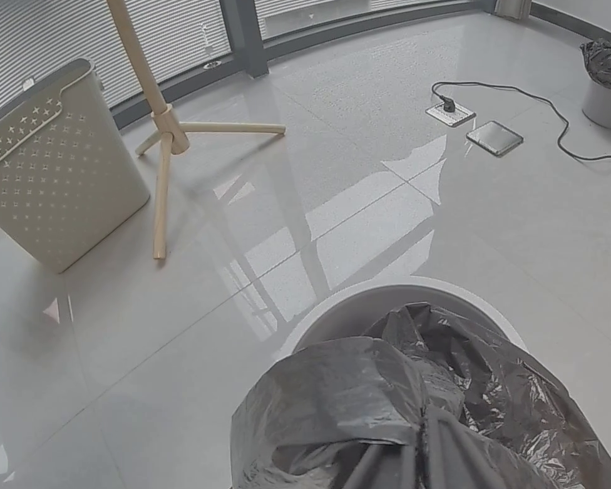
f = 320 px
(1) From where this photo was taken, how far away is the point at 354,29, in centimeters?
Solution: 129.6 centimeters
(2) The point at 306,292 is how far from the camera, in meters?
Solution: 0.606 meters
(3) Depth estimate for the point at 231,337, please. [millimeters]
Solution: 587 millimeters
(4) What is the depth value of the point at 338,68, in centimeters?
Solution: 113.4 centimeters
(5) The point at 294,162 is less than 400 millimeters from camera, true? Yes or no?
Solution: no
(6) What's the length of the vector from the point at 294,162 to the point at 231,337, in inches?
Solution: 18.0 inches
